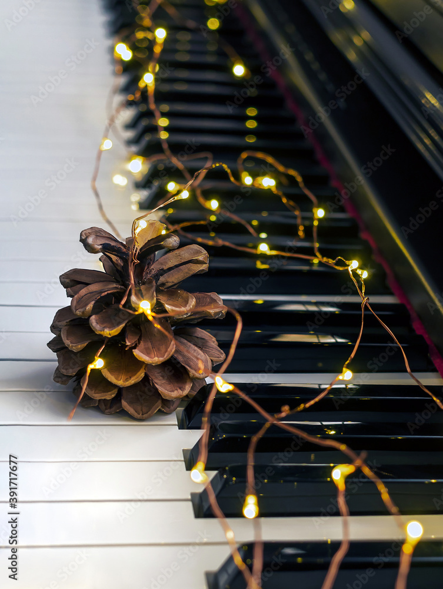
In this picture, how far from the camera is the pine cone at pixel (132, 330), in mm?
around 299 millimetres
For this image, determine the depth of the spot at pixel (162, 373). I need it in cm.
around 30 centimetres
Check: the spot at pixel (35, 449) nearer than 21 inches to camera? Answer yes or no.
yes
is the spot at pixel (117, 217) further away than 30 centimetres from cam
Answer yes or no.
yes
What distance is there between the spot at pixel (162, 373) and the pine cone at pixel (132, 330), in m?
around 0.02 metres
